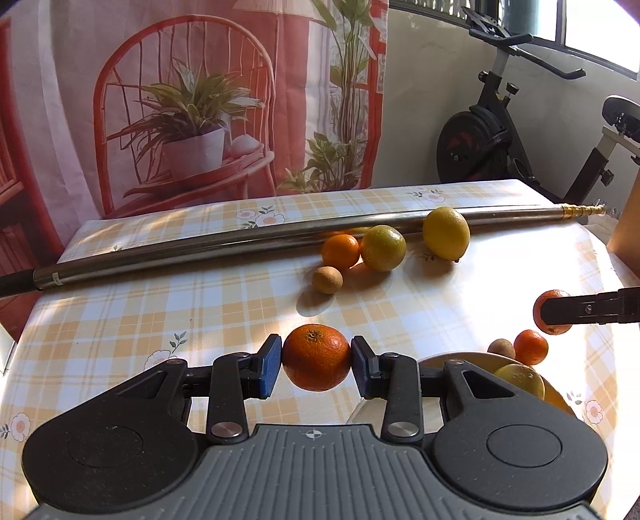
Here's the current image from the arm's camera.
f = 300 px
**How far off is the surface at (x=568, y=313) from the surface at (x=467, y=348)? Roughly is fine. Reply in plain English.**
Straight line: 0.11 meters.

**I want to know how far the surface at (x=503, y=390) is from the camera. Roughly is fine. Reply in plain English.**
Estimated at 0.07 meters.

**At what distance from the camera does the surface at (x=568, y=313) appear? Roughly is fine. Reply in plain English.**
I'd say 0.14 meters.

